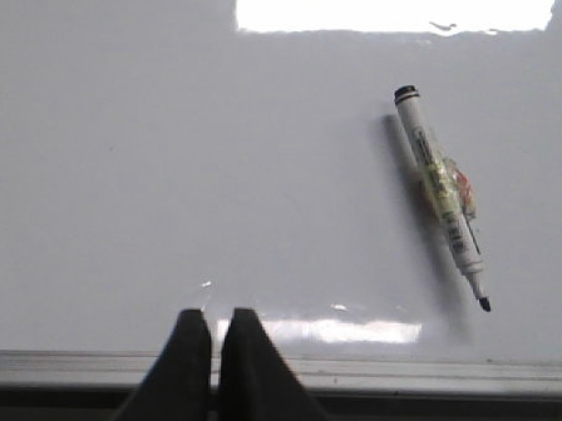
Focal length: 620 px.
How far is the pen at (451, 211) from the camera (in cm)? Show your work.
Actual span ≈ 13.7 cm
Edge pixels: (401, 88), (490, 306)
Apparent span = √((490 - 401)² + (306 - 88)²) = 235 px
Depth = focal length · actual span / apparent span = 620 · 13.7 / 235 = 36.1 cm
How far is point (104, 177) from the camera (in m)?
0.37
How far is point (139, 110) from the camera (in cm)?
38.6
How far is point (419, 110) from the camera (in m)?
0.37
